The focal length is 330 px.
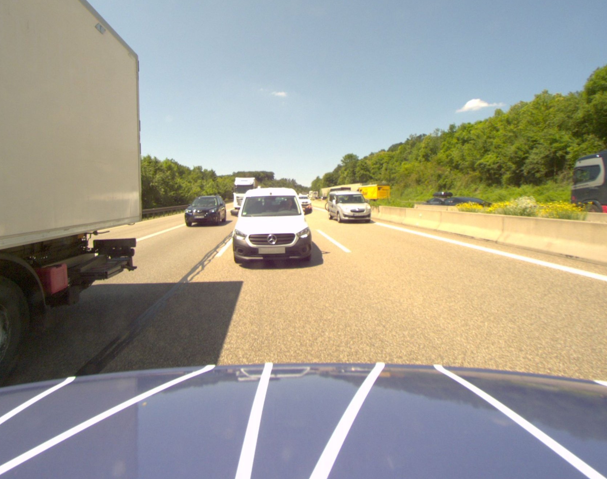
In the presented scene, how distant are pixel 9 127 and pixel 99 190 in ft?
5.00

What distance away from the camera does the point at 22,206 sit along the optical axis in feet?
8.61

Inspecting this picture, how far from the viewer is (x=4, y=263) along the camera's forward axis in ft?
8.25

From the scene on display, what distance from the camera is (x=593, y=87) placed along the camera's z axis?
38.4m

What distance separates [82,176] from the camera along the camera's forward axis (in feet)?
11.6

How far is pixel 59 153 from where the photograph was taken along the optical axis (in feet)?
10.1

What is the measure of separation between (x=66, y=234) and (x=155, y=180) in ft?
128

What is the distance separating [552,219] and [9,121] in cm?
1177

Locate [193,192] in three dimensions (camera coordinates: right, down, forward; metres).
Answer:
(-21.78, -9.34, 61.71)

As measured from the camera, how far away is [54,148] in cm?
300

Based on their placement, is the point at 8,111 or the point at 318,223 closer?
the point at 8,111

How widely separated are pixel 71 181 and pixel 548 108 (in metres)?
60.4

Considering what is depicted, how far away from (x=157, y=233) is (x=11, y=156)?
1346 cm

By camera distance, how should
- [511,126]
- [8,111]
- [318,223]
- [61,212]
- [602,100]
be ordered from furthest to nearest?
[511,126] → [602,100] → [318,223] → [61,212] → [8,111]

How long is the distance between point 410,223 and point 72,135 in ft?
49.3

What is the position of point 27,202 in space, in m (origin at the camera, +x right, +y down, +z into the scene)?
(-2.47, -0.33, 2.67)

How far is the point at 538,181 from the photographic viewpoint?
153 ft

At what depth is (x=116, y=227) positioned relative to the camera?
4.41m

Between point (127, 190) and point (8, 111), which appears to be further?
point (127, 190)

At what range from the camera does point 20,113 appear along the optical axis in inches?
100

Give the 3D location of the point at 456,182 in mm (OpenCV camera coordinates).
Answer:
(27685, -10930, 63282)

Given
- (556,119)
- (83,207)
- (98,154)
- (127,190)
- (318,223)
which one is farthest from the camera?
(556,119)

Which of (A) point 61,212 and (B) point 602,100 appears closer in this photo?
(A) point 61,212
